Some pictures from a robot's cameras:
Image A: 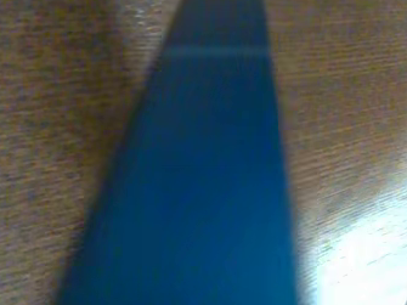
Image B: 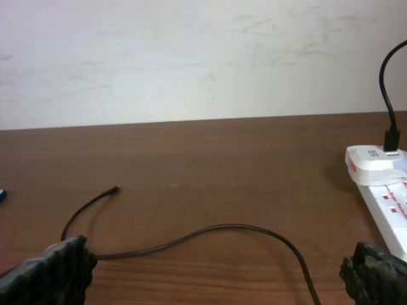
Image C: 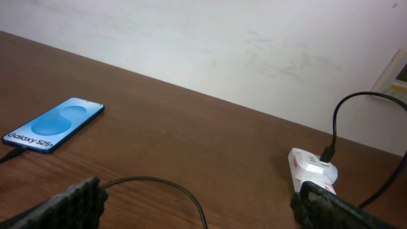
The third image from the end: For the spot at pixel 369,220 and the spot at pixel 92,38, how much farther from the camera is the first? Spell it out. seventy-two millimetres
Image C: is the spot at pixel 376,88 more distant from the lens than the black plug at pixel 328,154 yes
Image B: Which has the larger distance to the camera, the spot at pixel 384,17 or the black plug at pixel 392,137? the spot at pixel 384,17
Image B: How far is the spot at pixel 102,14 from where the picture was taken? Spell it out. five hundred fifty-seven millimetres
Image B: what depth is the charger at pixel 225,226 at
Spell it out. three hundred thirty-five millimetres
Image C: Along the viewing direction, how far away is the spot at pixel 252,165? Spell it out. three hundred ninety-three millimetres
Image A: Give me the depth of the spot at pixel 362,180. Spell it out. one hundred fifty millimetres
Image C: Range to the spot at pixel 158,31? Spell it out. five hundred eighty-nine millimetres
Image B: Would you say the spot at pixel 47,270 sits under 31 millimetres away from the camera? no
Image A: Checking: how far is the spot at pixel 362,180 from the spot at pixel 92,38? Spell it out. one hundred twelve millimetres
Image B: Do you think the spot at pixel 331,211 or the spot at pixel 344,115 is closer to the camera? the spot at pixel 331,211
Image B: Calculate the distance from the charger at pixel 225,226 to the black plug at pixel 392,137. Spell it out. two hundred thirty-five millimetres
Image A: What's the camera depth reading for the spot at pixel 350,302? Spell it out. one hundred seventy-five millimetres
